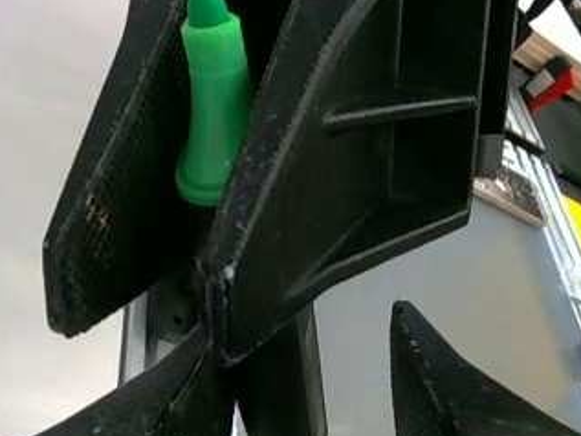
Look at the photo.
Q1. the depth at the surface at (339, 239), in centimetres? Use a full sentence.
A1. From the viewpoint of this photo, the surface at (339, 239) is 11.6 centimetres away.

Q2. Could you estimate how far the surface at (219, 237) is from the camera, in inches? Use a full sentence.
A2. The distance from the camera to the surface at (219, 237) is 3.3 inches.

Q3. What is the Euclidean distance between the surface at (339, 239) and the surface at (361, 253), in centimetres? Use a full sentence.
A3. The actual distance between the surface at (339, 239) and the surface at (361, 253) is close to 0.4 centimetres.

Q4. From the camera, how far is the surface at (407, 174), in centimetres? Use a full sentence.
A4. Measured from the camera, the surface at (407, 174) is 13.9 centimetres away.

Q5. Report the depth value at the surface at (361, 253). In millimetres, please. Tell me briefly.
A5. The depth of the surface at (361, 253) is 116 millimetres.

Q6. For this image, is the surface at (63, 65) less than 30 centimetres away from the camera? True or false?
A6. False.

